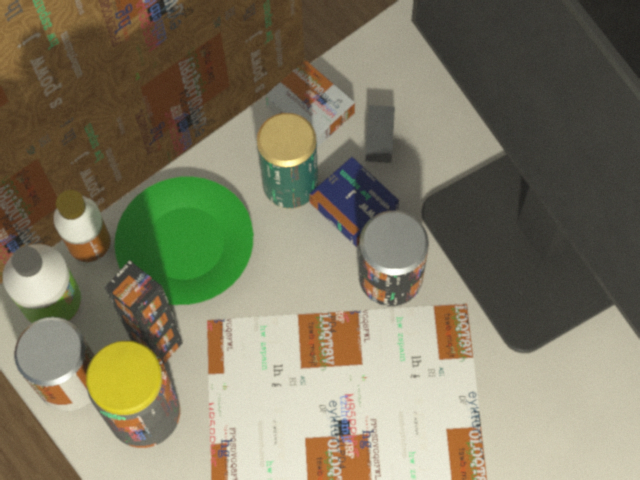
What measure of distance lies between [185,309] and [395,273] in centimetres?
25.8

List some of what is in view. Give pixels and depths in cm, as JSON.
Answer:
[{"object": "box", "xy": [312, 100], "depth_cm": 148.4}, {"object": "can", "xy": [288, 159], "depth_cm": 135.1}]

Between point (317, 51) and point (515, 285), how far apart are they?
3.891 ft

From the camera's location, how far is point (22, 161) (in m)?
1.94

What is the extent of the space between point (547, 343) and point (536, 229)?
0.13 meters

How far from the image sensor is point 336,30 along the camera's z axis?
2.51 metres

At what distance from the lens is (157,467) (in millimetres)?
1347

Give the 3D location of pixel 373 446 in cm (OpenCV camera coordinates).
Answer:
(5.8, 22.5, 135.2)

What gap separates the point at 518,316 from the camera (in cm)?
139.7

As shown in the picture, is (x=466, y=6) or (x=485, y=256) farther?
(x=485, y=256)

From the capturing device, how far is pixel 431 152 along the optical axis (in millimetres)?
1488

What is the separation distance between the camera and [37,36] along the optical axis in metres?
1.72

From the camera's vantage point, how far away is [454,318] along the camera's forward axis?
1.41m

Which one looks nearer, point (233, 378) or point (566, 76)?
point (566, 76)

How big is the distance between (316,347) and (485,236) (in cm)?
23.5

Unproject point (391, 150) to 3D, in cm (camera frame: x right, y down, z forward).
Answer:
(8.4, -10.5, 146.1)

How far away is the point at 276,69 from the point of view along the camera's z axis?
90.26 inches

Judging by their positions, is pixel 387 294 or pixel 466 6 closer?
pixel 466 6
